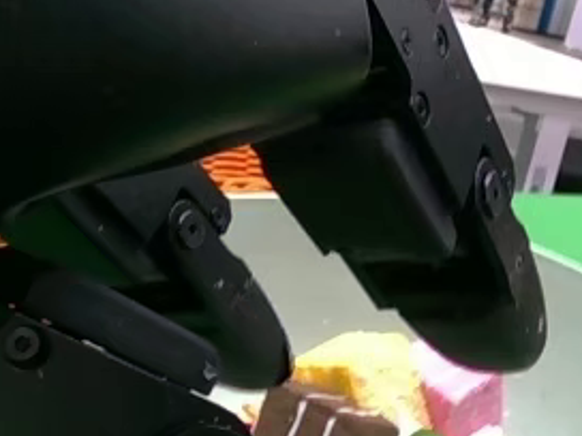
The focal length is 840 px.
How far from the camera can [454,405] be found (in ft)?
0.82

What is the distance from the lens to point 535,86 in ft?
4.22

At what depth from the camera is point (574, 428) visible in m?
0.33

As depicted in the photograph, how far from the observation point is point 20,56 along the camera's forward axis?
2.87 inches

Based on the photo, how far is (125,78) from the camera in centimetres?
7.9

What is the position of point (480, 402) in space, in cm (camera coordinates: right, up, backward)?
(6.1, -5.9, -26.2)

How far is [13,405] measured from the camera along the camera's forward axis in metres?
0.09

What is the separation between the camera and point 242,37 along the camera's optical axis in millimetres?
87

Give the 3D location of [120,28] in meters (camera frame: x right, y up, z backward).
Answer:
(-0.015, 0.016, -0.078)

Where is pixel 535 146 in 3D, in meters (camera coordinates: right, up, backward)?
(0.387, 0.113, -1.315)

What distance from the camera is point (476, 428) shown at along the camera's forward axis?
26.6cm

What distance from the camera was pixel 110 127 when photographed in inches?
3.12

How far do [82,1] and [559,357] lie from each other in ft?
1.00
